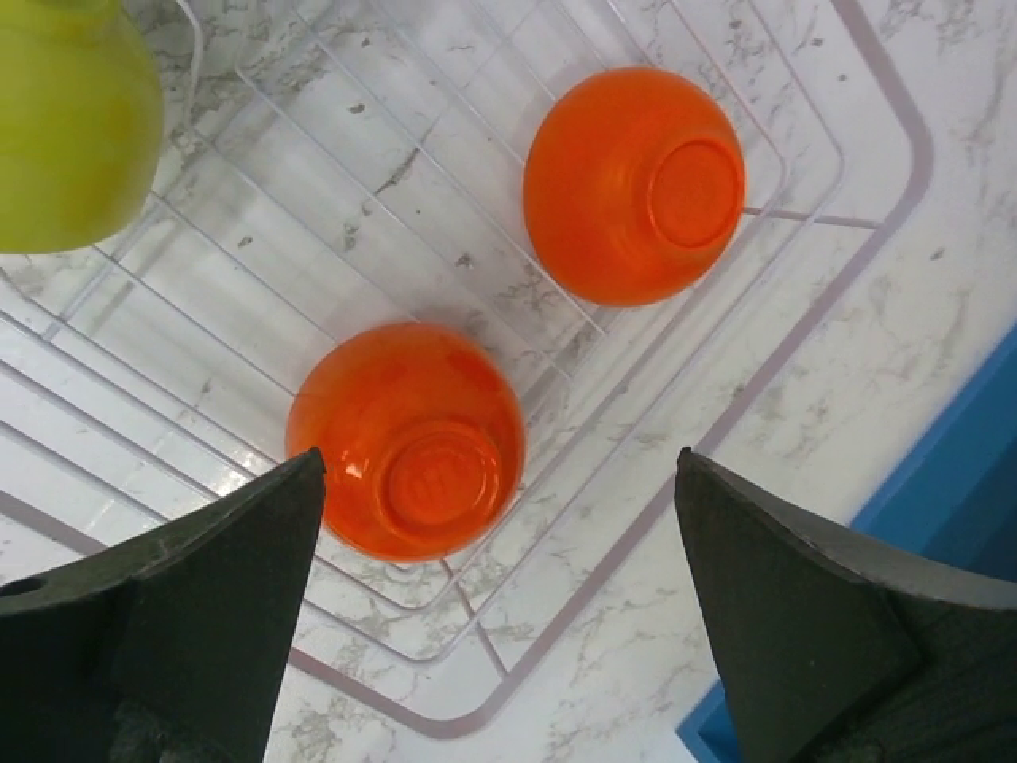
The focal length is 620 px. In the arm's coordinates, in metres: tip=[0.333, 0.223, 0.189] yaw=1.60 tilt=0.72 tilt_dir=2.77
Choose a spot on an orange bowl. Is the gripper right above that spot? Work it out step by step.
Orange bowl: at (633, 182)
Where the gripper would land: (412, 382)
Error right in the image ~ 0.090 m
Error up in the image ~ 0.077 m
Image right, in the arm's axes = (cos(yaw), sin(yaw)) = (cos(1.60), sin(1.60)) = (-0.029, 1.000)
Image up, in the arm's axes = (-sin(yaw), cos(yaw)) = (-1.000, -0.029)
Move = error right * image right + error up * image up = 0.090 * (-0.029, 1.000) + 0.077 * (-1.000, -0.029) = (-0.080, 0.088) m
New position = tip + move = (0.333, 0.223) + (-0.080, 0.088) = (0.253, 0.311) m
Distance to move = sqrt((-0.080)**2 + 0.088**2) = 0.119 m
Lined up (within 0.02 m)? 0.119 >= 0.02, so no
